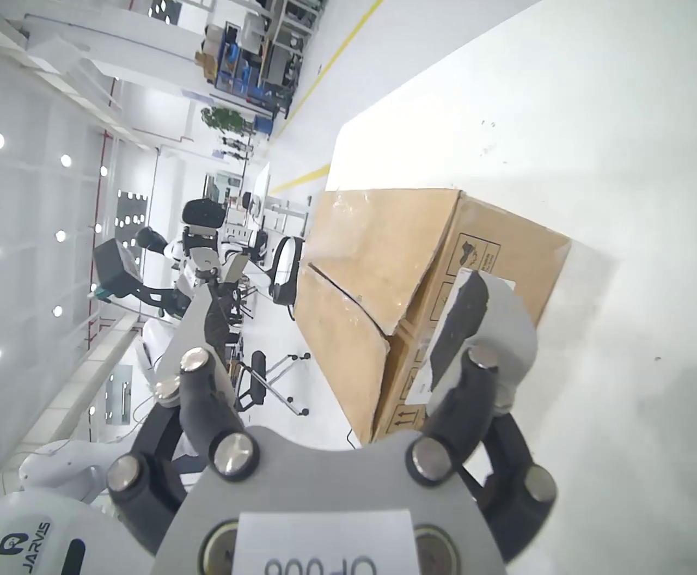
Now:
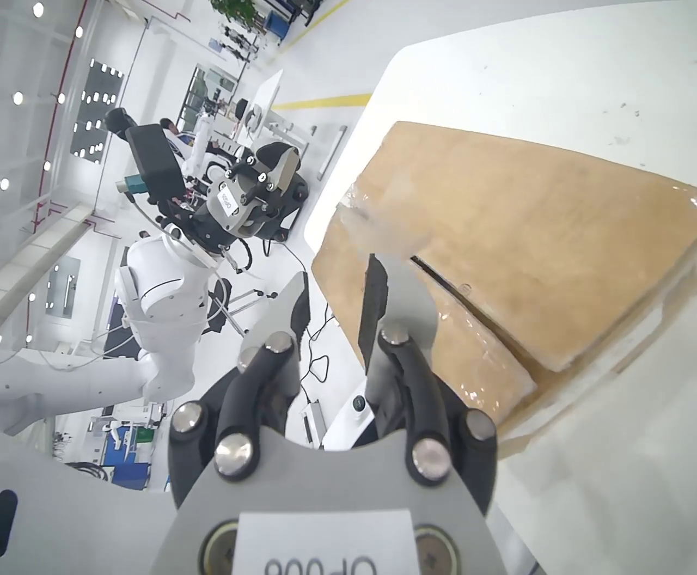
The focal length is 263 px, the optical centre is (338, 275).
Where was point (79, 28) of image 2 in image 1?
[103, 168]
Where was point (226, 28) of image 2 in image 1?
[223, 138]
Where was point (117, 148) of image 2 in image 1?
[152, 259]
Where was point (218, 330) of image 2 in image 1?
[260, 402]
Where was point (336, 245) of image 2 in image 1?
[303, 293]
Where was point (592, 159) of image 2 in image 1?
[401, 190]
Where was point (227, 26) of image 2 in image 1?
[224, 136]
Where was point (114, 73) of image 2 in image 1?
[139, 197]
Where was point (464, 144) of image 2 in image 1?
[352, 199]
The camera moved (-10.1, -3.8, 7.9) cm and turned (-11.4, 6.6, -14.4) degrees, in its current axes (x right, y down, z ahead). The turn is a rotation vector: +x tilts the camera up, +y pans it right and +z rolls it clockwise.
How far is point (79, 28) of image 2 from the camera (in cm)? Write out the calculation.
Same point in image 1: (103, 168)
Lens distortion: too large to triangulate
Depth by eye ≈ 446.7 cm
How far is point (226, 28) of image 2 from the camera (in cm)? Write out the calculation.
Same point in image 1: (223, 138)
Lens distortion: too large to triangulate
Depth by eye ≈ 495.8 cm
